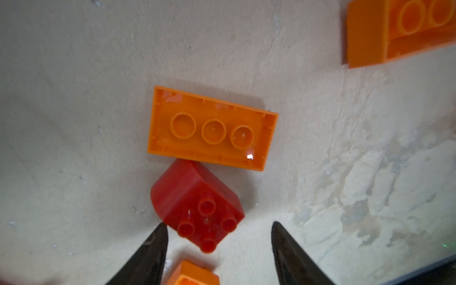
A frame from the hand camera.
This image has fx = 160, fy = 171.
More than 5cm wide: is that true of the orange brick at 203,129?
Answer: No.
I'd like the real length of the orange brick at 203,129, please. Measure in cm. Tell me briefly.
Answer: About 6cm, I think.
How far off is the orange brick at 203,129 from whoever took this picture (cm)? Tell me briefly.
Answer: Estimated at 8cm.
